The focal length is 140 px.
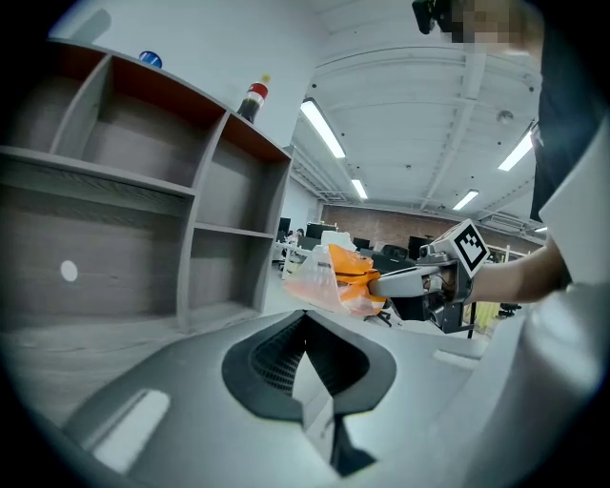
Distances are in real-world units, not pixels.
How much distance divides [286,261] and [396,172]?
126.74 inches

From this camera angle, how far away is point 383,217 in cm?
456.5

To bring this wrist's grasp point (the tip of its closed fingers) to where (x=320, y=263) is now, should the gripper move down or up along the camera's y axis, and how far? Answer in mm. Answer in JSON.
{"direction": "up", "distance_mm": 30}

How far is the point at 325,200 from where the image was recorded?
516.0 centimetres

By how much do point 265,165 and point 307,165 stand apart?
126.61 inches

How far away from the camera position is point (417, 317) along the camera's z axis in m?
0.187

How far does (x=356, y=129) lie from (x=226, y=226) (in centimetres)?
261.5

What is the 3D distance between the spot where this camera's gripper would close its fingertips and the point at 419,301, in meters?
0.191

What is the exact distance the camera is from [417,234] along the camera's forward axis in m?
3.980

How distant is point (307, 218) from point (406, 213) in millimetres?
3455

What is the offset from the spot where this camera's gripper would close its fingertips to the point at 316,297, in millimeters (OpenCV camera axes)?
(5, 6, 34)

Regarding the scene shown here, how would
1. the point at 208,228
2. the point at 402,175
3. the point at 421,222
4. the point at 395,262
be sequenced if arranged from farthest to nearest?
the point at 421,222
the point at 402,175
the point at 395,262
the point at 208,228

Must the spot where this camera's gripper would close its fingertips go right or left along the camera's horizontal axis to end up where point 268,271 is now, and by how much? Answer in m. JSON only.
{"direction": "left", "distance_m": 0.133}

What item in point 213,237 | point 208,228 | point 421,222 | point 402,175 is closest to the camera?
point 208,228

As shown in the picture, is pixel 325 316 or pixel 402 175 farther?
pixel 402 175

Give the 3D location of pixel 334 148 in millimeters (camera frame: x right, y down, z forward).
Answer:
(464, -1465, 2011)

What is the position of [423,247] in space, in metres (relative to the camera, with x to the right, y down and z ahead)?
(0.210, 0.011, 0.211)

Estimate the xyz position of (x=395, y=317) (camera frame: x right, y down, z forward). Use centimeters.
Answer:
(148.7, 126.3, 197.4)

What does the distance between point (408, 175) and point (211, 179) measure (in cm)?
384.6

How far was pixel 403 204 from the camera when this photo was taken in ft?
13.596

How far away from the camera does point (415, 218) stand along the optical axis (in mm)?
4067

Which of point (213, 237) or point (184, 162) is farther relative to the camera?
point (213, 237)

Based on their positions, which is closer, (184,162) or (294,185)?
(184,162)

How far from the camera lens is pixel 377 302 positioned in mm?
197

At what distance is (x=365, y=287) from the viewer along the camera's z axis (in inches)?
7.45

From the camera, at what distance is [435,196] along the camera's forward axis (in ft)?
10.042

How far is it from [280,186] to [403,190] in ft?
14.230
